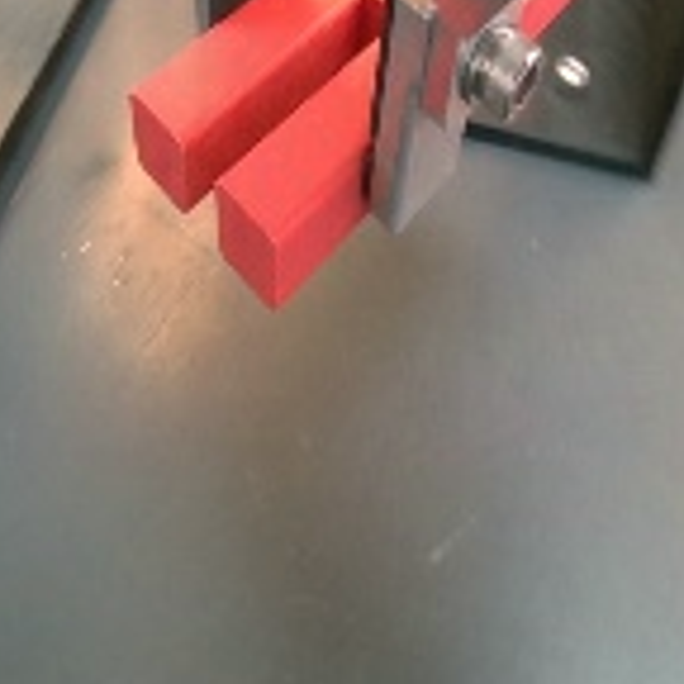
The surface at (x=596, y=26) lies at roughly 29 cm from the camera.
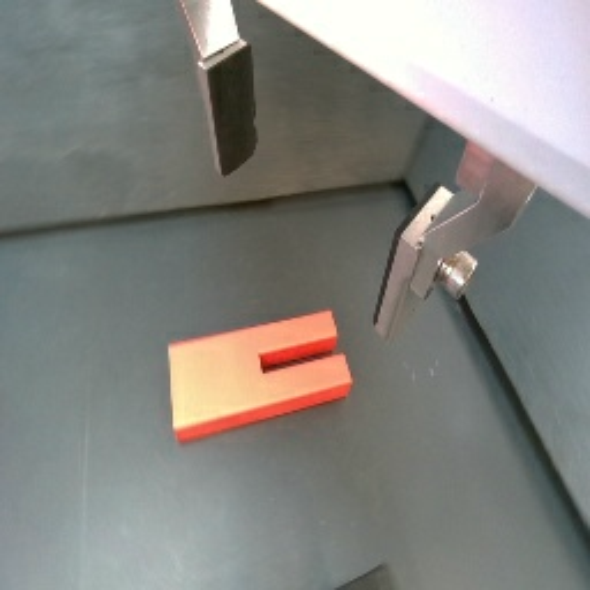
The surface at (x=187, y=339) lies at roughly 23 cm from the camera.
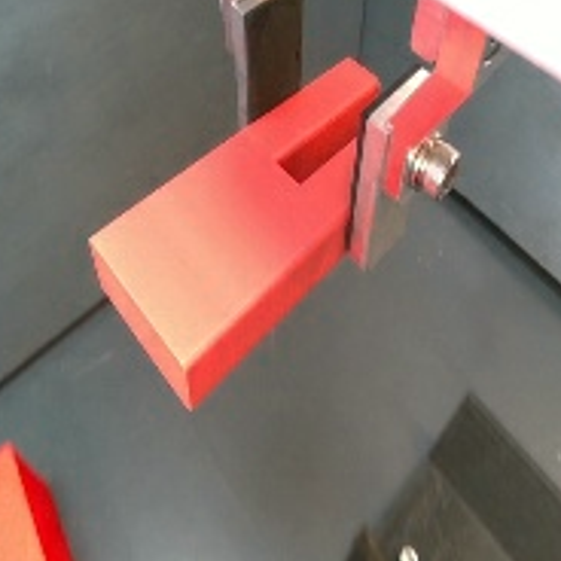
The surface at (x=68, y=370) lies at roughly 33 cm from the camera.
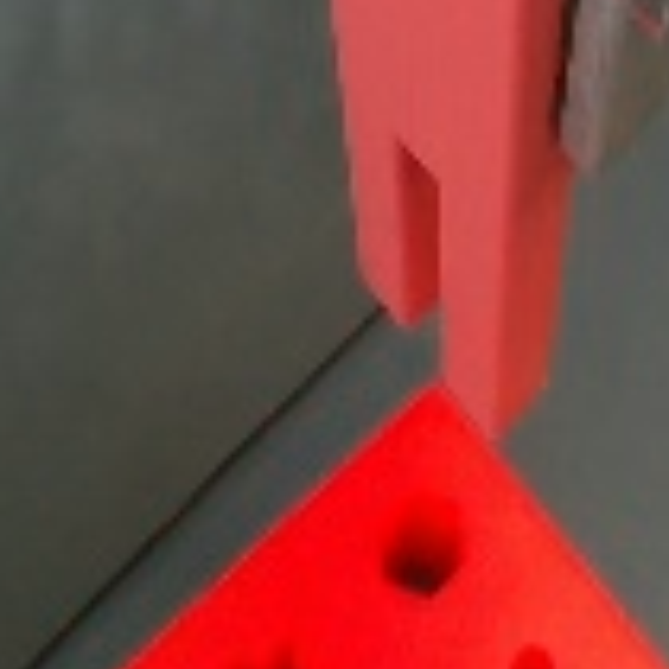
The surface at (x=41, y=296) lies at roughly 43 cm from the camera.
